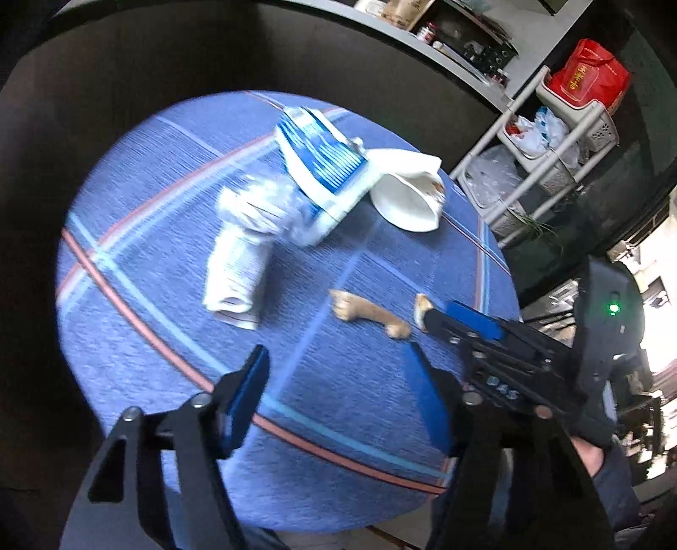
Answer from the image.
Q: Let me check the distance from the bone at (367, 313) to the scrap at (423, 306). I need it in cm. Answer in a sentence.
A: I'd say 6.4cm.
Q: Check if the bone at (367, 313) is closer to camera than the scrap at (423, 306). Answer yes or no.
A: yes
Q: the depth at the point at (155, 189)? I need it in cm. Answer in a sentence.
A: It's 17.4cm away.
